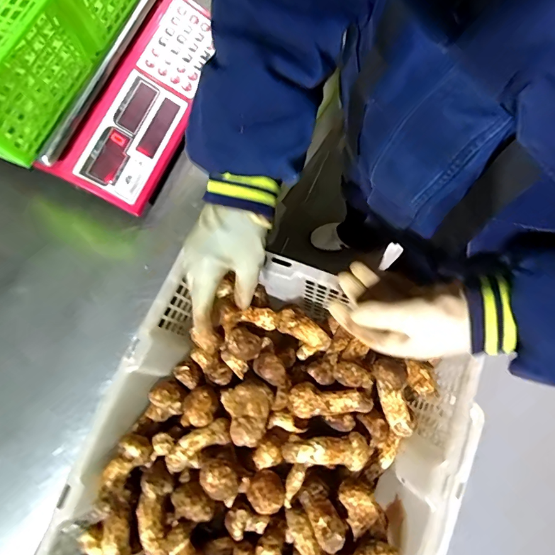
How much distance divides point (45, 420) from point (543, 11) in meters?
0.565

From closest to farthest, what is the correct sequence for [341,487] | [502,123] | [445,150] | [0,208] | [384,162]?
[502,123] < [445,150] < [384,162] < [341,487] < [0,208]

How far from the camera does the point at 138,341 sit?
0.445 metres

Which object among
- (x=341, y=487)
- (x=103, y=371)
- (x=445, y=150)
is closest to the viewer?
(x=445, y=150)

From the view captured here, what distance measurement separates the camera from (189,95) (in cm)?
52.9

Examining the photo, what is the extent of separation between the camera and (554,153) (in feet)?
0.583

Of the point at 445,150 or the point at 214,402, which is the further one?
the point at 214,402

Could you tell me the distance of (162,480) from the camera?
440 millimetres

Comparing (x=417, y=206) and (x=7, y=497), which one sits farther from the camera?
(x=7, y=497)

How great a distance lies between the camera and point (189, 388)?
0.496m

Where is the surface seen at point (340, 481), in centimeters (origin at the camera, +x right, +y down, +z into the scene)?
(7.2, 23.2, 45.2)

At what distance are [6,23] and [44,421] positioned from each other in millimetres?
488

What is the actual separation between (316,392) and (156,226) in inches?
11.66

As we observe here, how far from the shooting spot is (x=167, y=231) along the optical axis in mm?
524

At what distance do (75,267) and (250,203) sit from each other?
294mm

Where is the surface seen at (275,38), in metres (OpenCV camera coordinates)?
(-0.001, -0.185, 0.307)

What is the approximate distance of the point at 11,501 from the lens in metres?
0.449

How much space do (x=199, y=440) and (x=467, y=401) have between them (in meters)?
0.291

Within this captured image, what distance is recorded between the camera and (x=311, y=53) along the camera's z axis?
32.0 cm

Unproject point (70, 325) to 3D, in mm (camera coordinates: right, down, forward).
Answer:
(-262, 60, 503)

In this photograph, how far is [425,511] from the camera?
1.388ft

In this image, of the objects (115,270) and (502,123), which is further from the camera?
(115,270)

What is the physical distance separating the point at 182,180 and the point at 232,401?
0.297m
